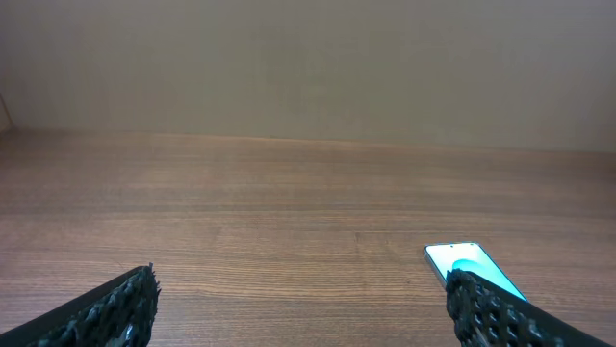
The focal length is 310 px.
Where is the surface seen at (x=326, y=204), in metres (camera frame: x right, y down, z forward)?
(0.026, 0.043, 0.443)

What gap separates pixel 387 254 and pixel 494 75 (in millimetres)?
438

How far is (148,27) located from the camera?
0.533 meters

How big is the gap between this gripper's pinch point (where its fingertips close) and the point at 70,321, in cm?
5.8

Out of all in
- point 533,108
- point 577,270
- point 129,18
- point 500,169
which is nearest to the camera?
point 577,270

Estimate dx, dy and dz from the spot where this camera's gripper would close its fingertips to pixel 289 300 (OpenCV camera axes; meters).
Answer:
(-0.017, 0.087, 0.205)

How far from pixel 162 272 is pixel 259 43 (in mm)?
407

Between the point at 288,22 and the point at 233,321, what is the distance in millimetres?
467

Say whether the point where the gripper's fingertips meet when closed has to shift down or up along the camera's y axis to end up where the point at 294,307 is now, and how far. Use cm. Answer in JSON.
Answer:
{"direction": "down", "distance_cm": 9.2}

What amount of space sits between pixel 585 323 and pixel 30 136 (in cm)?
87.0

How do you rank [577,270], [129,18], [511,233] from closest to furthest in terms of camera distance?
[577,270], [511,233], [129,18]

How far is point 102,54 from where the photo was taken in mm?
553

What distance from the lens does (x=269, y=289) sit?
30.9 centimetres

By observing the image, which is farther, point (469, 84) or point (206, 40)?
point (469, 84)

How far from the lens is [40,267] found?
31.6 centimetres

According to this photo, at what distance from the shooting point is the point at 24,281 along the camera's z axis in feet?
0.984

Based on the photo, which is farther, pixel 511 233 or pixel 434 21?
pixel 434 21

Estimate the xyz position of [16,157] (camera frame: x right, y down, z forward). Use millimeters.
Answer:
(-486, -29, 514)

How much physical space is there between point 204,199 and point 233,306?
190 mm

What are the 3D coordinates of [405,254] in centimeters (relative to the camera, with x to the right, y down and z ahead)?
(11.3, 9.3, 36.2)

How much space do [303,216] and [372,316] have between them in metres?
0.162

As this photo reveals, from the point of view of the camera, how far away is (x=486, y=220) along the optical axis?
42.9cm

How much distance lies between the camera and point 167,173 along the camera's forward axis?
49.5 centimetres

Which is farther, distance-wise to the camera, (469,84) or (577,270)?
(469,84)

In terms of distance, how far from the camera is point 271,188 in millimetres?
471

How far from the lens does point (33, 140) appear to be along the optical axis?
57.4 cm

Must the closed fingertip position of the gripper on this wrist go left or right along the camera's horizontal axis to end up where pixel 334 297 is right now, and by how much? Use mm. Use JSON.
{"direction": "right", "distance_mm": 27}
